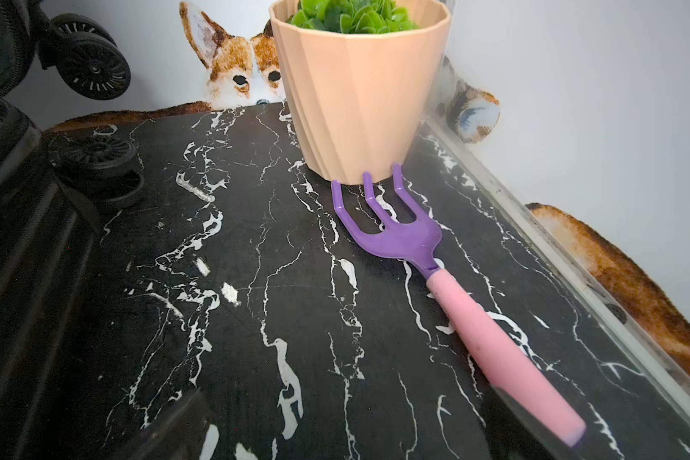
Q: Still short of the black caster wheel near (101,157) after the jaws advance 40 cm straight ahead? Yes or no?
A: no
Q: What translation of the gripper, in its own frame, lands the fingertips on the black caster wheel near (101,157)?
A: It's 20.7 cm left, 4.0 cm up and 17.7 cm forward.
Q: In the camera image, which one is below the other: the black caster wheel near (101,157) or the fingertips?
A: In the camera image, the fingertips are below the black caster wheel near (101,157).
